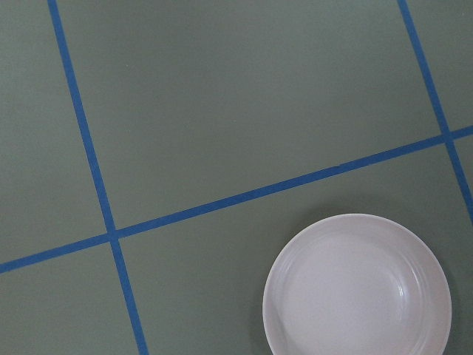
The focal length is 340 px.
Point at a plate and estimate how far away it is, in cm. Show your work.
Position in the image: (357, 286)
Edges: (266, 284), (447, 284)
Span in pixels = 447 - 266 = 181 px
Physical span ≈ 19.6 cm
Depth = focal length · physical span / span in pixels = 340 · 19.6 / 181 = 36.8 cm
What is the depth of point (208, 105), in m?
0.406
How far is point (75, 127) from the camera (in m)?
0.404
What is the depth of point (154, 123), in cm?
40.4
